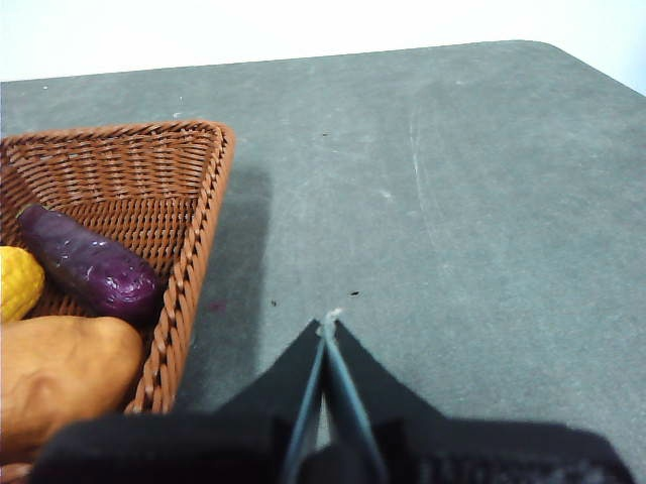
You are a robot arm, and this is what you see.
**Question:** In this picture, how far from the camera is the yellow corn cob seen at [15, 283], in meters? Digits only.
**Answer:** 0.25

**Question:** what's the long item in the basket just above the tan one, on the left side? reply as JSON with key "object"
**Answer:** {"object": "eggplant"}

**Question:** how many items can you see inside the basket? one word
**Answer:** Three

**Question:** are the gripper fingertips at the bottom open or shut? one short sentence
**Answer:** The gripper fingertips are shut.

